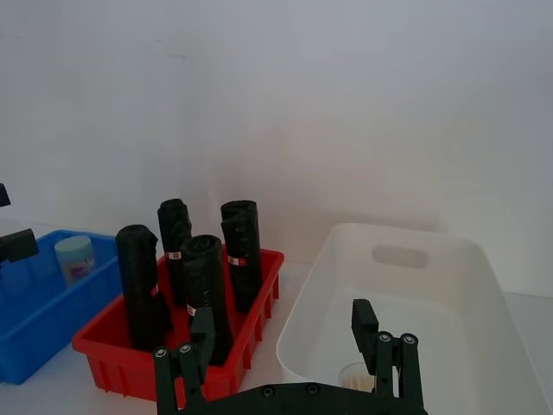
<question>How far off is the spot at (214, 16) from whoever took this picture in cm? Digits only.</question>
<answer>50.1</answer>
<question>How much extra distance from the camera does the spot at (450, 33) have compared with the spot at (136, 394) in cm? Digits only.</question>
<answer>5.6</answer>
<question>Range to the spot at (458, 48) in cm? Digits only.</question>
<answer>42.5</answer>
<question>Camera-to-spot at (429, 335) range in cm? Digits only.</question>
<answer>43.7</answer>
<question>What's farther from the viewpoint: the spot at (53, 301) or the spot at (536, 373)?</question>
<answer>spot at (53, 301)</answer>
<question>Find the distance between the spot at (458, 48) and the spot at (450, 33). Answer in cm. Digits only.</question>
<answer>2.2</answer>
